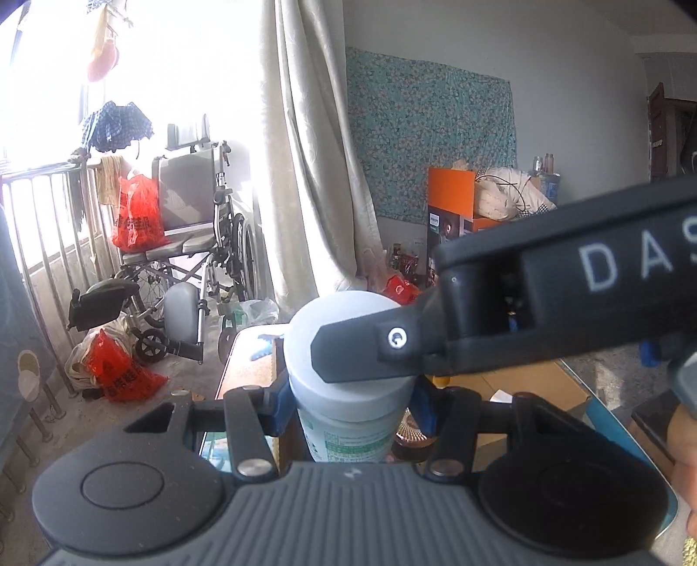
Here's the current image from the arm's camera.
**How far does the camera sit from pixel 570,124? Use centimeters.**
Roughly 194.8 centimeters.

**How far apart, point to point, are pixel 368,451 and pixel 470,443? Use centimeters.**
Somewhere around 7.0 centimeters.

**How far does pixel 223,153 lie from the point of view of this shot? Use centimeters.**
It's roughly 158.8 centimeters from the lens.

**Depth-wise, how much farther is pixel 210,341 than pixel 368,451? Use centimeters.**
138.3 centimeters.

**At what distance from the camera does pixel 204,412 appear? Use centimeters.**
Looks like 9.1 centimeters.

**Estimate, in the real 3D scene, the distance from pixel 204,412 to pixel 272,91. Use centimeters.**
Estimated: 131.4 centimeters.

